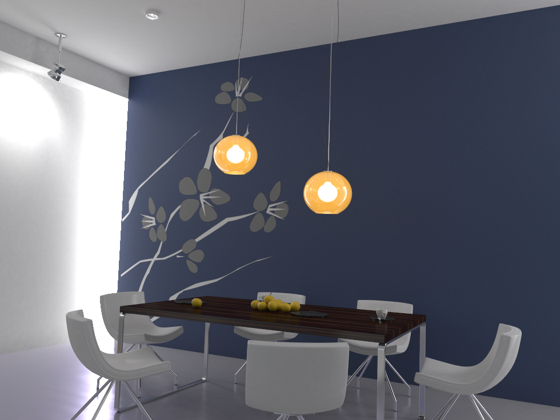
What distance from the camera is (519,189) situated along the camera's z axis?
4.53 metres

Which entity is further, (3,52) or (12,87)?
(12,87)

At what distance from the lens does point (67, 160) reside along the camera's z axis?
6336 millimetres

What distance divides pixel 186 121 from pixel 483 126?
11.5 ft

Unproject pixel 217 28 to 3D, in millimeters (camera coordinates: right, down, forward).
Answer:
(-646, -1878, 5230)

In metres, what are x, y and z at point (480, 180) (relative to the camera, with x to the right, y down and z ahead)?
(1.86, -0.28, 4.69)

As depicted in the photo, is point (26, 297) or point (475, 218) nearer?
point (475, 218)

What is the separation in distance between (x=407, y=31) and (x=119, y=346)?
4.00 metres

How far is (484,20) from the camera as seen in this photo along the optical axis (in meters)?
4.78

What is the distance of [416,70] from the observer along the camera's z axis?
5.05 meters

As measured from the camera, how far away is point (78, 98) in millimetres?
6486

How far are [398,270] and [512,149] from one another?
5.04ft

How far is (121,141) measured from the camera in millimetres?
7144

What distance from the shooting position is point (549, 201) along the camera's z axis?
14.5 ft

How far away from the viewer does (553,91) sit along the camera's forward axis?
176 inches

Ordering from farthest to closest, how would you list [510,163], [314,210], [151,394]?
[510,163], [151,394], [314,210]

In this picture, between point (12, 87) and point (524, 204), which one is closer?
point (524, 204)

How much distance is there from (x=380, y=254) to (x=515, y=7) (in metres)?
2.59

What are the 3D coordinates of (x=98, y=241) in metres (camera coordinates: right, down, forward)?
(-2.42, 0.42, 6.77)

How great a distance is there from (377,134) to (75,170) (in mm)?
3820

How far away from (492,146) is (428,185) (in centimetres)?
67

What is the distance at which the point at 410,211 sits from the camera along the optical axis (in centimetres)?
497

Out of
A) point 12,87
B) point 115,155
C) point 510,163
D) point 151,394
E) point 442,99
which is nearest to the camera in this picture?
point 151,394
